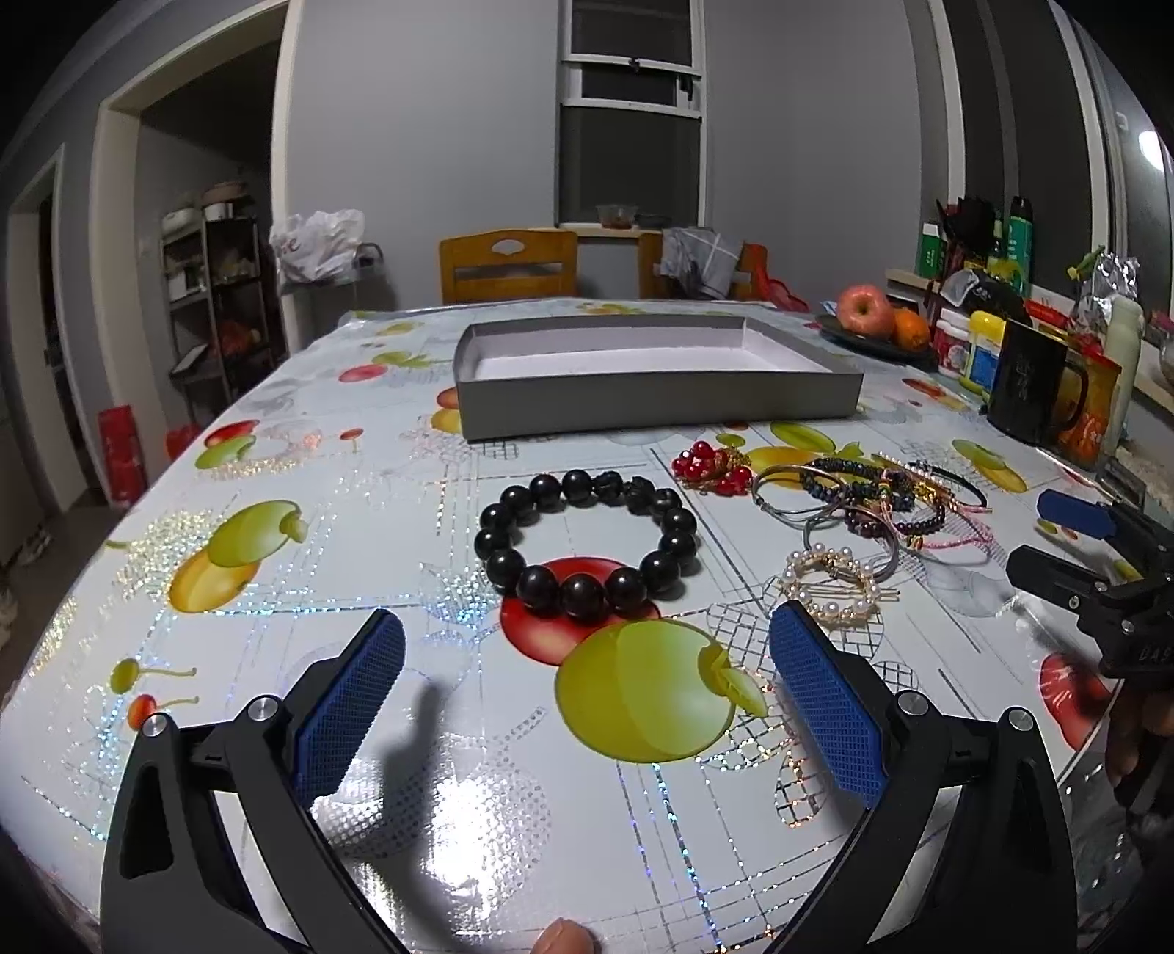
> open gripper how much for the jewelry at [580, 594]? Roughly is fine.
~8 cm
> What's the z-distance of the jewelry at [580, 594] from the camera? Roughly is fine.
~14 cm
